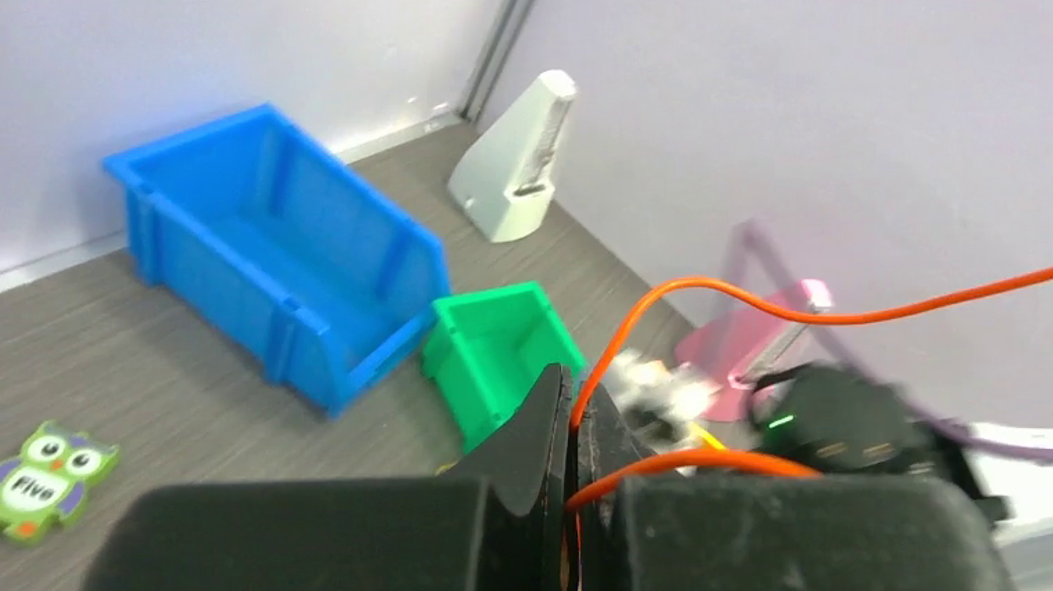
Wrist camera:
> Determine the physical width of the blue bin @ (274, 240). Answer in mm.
175 mm.
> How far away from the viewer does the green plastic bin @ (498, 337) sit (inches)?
25.4 in.
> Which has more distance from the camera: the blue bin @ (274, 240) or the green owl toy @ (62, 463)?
The blue bin.
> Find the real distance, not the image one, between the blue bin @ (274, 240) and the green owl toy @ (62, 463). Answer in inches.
10.3 in.
